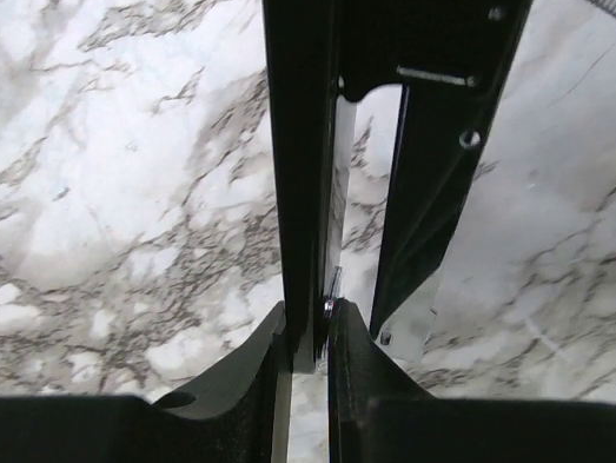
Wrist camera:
Operator: Compared with the point at (412, 236), is the point at (70, 324) farther from the camera? (yes/no)
Robot: yes
Operator: Can you tell me which is farther away, the point at (543, 96) or the point at (65, 349)?
Robot: the point at (65, 349)
Operator: Guess how far the point at (18, 282) is from the lens.
Robot: ~25 cm
Operator: How far is the point at (483, 107) from me, looking through this camera?
Robot: ~9 cm
Operator: Give me the direct distance from the point at (543, 96) to the point at (198, 370).
Robot: ~20 cm
Operator: What depth would a depth sensor at the camera report for the point at (198, 370)?
Robot: ~22 cm
